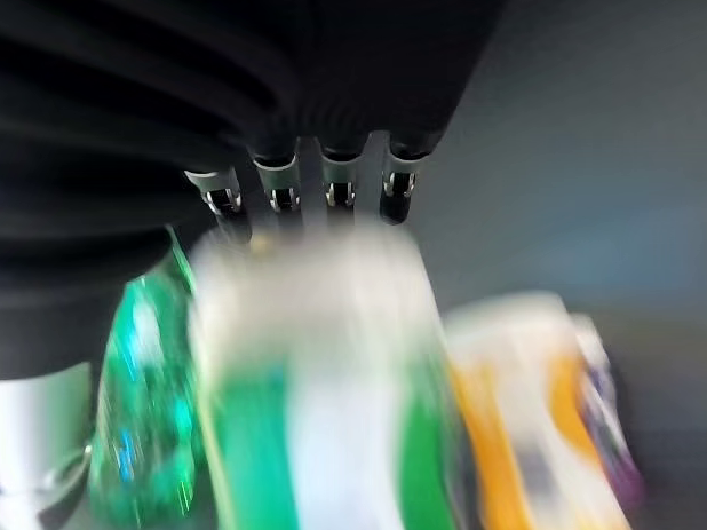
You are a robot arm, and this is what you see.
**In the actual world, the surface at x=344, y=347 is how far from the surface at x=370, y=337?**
6 millimetres.

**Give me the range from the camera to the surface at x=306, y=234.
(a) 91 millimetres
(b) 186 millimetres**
a

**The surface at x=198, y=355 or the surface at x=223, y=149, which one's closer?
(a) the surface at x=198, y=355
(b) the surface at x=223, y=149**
b

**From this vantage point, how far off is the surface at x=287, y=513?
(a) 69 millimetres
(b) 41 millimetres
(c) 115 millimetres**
a

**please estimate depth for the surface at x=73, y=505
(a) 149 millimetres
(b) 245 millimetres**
a

